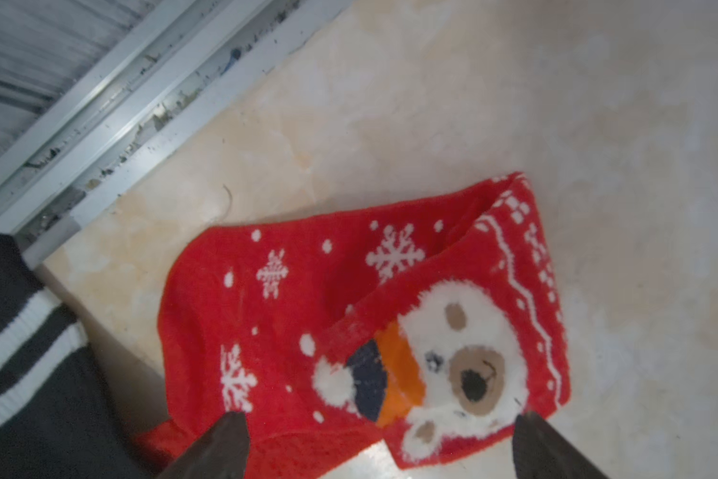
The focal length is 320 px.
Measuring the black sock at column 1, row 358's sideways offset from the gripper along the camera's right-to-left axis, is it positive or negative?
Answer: Positive
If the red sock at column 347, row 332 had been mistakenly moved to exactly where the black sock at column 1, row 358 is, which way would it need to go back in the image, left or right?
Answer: Right
